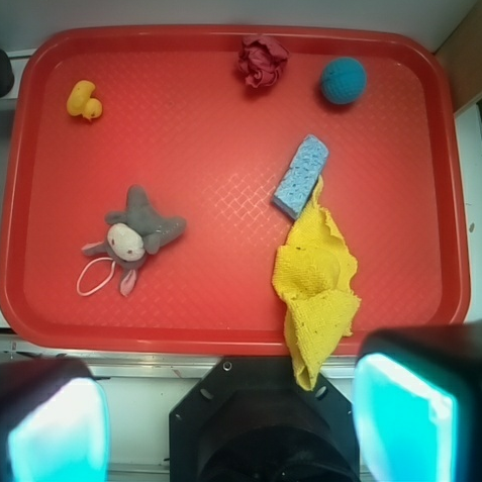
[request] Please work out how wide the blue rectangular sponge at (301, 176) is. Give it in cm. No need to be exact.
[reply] 3 cm.
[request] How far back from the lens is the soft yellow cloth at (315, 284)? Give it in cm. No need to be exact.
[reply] 28 cm.
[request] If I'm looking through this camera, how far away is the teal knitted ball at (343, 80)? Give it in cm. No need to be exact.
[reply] 29 cm.
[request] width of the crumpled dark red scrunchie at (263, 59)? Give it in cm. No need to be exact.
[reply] 4 cm.
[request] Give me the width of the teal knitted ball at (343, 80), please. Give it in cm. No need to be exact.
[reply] 4 cm.
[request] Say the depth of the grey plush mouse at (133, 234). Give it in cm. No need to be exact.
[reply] 28 cm.
